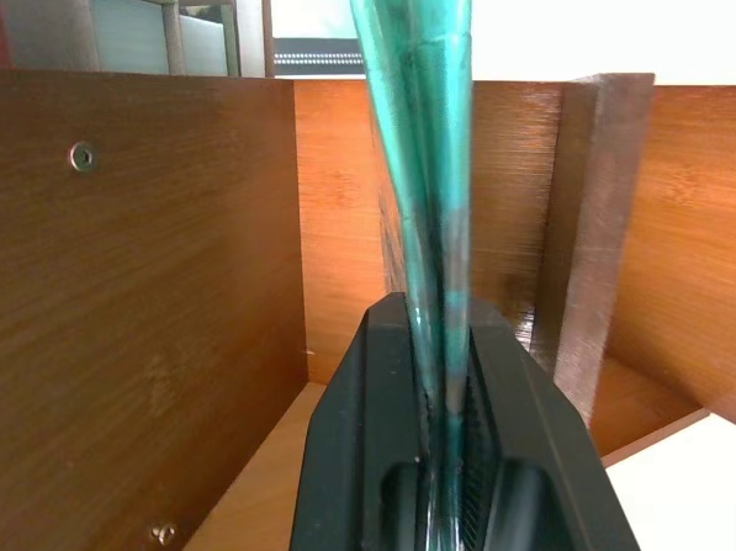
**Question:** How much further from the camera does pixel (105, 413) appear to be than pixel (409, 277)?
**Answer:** ~120 millimetres

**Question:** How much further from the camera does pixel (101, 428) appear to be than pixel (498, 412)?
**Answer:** ~124 millimetres

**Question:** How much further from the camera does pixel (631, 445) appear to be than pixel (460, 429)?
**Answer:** ~200 millimetres

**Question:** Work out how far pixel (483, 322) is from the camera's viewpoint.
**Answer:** ~78 millimetres

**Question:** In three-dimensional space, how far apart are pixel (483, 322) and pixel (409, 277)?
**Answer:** ~17 millimetres

